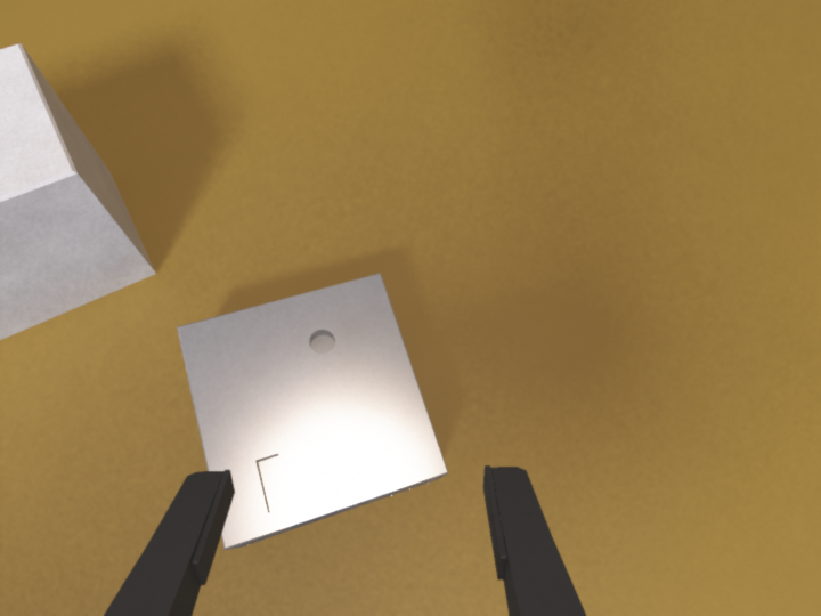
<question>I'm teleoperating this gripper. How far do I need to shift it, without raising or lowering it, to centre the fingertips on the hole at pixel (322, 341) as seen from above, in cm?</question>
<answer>4.8</answer>
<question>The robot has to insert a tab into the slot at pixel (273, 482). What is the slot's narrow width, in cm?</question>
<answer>0.7</answer>
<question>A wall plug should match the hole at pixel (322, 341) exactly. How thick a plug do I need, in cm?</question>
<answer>0.8</answer>
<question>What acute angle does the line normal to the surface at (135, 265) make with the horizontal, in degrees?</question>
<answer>0</answer>
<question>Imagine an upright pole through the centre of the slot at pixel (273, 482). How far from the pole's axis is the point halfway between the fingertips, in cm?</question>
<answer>2.5</answer>
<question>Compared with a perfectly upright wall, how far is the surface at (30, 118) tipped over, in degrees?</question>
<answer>90</answer>
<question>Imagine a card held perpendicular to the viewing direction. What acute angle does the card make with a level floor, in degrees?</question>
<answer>21</answer>
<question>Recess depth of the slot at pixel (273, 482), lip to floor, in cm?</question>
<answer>0.6</answer>
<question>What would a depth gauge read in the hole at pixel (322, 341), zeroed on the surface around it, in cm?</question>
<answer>0.6</answer>
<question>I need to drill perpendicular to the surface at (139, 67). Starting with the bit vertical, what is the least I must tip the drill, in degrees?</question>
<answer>0</answer>
